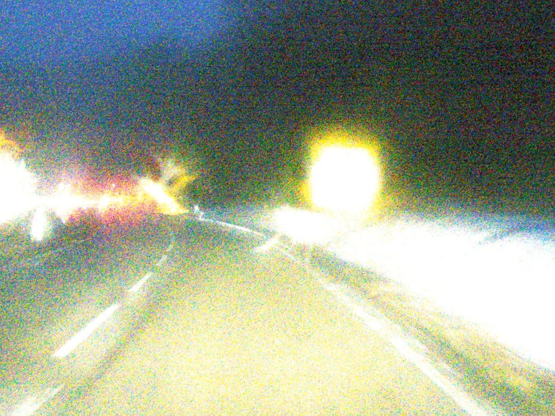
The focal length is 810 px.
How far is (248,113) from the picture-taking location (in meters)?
27.0

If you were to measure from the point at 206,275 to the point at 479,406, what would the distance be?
37.9 ft

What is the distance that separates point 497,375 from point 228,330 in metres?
3.92

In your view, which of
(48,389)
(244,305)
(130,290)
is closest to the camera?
(48,389)

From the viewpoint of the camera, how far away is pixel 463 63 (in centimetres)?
2351

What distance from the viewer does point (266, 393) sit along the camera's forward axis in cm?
672

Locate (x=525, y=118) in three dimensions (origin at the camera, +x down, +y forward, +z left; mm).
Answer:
(-2208, 21074, -6385)

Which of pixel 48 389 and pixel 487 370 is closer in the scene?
pixel 48 389

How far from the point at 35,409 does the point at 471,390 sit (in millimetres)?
3548

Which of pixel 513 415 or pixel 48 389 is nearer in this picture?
pixel 513 415

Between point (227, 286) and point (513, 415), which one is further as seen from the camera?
point (227, 286)

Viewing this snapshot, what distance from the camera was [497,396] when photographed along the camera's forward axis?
652cm

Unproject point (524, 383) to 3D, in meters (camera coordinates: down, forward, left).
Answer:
(1.33, 6.51, -1.96)

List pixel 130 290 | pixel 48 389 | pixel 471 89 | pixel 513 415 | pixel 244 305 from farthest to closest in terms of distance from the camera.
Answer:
1. pixel 471 89
2. pixel 130 290
3. pixel 244 305
4. pixel 48 389
5. pixel 513 415

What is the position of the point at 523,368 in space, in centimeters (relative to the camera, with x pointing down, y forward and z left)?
(137, 733, -220)

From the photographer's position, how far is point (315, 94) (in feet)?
88.8

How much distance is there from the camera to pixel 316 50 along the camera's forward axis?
87.6 ft

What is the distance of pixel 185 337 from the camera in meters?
9.35

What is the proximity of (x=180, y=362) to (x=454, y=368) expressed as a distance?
261 centimetres

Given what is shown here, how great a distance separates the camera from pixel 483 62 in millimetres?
22882

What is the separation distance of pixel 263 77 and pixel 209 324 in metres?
17.5

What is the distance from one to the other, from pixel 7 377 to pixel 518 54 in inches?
706

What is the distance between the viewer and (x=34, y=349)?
8533mm
